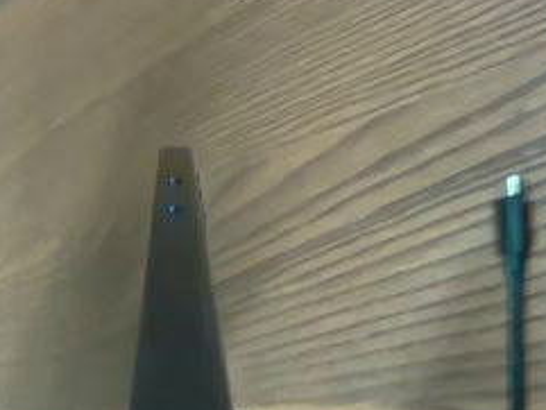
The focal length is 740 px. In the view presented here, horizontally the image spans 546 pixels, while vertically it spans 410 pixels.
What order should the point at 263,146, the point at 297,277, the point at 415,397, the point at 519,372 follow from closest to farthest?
1. the point at 519,372
2. the point at 415,397
3. the point at 297,277
4. the point at 263,146

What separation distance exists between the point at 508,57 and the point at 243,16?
16.5 cm

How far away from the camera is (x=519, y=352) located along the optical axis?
25.1cm

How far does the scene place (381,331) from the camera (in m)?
0.29

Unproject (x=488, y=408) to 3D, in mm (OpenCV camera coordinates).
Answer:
(73, 70, 254)

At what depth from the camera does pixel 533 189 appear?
0.26 m

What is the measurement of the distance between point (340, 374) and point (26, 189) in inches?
13.45

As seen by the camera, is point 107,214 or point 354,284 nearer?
point 354,284

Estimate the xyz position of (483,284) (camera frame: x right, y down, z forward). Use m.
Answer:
(0.074, 0.029, 0.267)

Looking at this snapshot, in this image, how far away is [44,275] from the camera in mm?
502

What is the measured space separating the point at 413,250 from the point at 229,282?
0.347 ft

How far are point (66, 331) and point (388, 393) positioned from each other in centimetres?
25.4

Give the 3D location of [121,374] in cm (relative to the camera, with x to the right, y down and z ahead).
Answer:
(-8.7, 9.8, 41.0)

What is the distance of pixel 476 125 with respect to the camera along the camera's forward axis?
28.5cm

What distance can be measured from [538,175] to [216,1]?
22.8 centimetres

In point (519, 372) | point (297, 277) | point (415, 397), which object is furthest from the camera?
point (297, 277)

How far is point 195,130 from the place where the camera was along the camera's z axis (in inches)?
16.19

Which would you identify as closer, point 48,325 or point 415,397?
point 415,397

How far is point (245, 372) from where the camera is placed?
34.0cm

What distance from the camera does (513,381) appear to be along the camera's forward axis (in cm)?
24.9

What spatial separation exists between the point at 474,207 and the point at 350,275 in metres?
0.06

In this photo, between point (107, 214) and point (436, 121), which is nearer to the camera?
point (436, 121)

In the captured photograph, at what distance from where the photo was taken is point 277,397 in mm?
323
